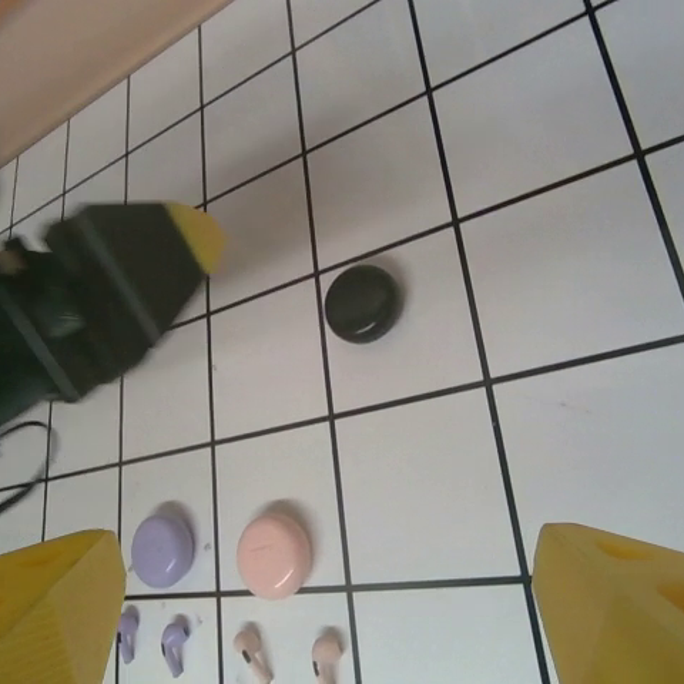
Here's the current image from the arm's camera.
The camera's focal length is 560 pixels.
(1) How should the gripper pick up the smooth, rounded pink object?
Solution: Grip its sides gently and evenly.
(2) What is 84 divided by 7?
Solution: 12
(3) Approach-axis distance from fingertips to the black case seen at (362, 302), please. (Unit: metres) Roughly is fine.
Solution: 0.25 m
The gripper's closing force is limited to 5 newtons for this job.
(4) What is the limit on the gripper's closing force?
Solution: 5 newtons
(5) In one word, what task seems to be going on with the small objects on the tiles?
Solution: Sorting
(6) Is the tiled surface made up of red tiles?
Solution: No, the tiles are white.
